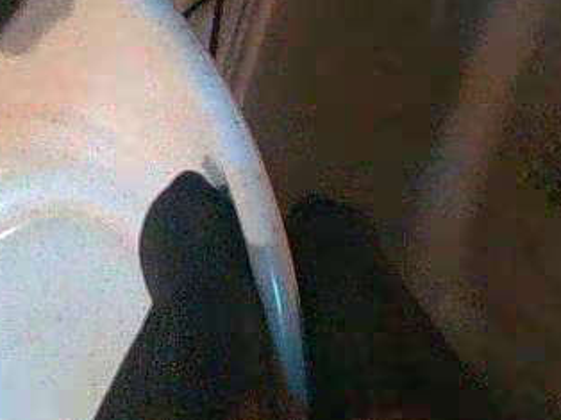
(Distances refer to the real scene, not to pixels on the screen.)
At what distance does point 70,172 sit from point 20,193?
18 mm

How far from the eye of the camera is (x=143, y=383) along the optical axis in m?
0.07

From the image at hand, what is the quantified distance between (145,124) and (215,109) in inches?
1.59

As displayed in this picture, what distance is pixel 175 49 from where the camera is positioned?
8.0cm

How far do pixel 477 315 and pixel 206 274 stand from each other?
1.181 feet

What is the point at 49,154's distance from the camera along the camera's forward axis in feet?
0.46

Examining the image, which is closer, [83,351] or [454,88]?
[83,351]

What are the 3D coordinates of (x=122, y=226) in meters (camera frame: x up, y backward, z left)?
(-0.003, -0.135, 0.030)

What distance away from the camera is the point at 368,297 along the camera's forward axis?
7.3cm

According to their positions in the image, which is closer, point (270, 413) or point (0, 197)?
point (270, 413)

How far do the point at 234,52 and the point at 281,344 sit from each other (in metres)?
0.41

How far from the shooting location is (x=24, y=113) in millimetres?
138

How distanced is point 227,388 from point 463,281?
0.38 metres

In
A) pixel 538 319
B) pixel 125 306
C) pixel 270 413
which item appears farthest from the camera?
pixel 538 319

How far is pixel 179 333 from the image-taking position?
6.7 centimetres

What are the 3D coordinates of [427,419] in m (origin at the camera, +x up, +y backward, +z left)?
(-0.018, -0.064, -0.012)

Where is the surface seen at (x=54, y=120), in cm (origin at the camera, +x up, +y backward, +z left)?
(1.7, -13.4, 4.3)

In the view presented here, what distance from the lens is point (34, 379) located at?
14.7 cm

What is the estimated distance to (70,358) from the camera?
0.466 ft

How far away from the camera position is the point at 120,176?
0.13m

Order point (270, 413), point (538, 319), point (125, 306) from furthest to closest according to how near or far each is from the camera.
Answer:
point (538, 319) > point (125, 306) > point (270, 413)

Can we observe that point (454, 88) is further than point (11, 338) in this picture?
Yes
